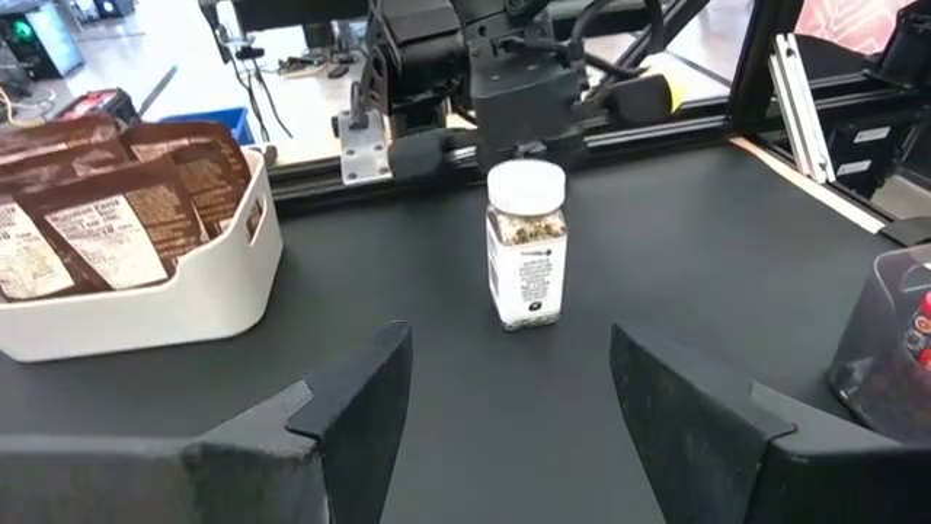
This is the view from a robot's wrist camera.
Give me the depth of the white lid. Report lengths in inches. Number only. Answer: 10.8
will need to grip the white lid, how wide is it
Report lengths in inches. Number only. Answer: 1.7
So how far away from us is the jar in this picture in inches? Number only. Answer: 10.7
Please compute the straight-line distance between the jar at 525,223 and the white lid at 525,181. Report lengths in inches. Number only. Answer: 1.0
